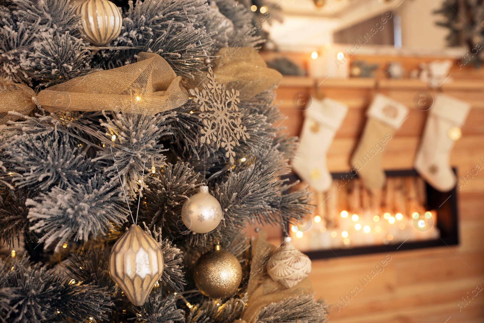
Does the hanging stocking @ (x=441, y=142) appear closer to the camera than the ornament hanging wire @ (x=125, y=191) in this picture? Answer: no
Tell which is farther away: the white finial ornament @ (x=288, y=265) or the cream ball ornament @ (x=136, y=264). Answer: the white finial ornament
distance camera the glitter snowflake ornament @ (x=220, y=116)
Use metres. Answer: about 0.695 metres
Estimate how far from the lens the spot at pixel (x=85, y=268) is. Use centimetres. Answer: about 73.4 centimetres
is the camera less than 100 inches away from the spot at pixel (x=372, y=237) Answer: yes
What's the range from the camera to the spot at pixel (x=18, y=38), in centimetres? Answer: about 65.4 centimetres
